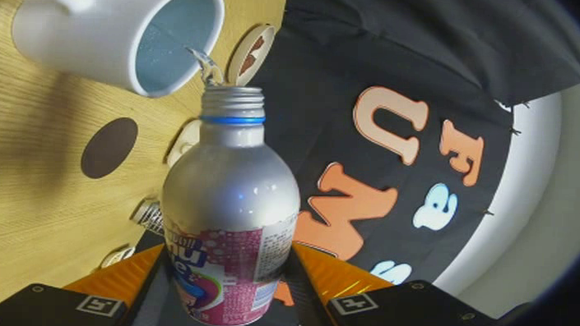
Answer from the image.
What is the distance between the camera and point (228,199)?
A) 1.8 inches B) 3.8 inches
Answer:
B)
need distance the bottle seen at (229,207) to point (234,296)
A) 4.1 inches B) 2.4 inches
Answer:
B)
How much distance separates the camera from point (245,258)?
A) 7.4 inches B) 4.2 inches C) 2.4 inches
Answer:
B)
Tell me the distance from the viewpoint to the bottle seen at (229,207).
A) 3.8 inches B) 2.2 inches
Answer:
A)
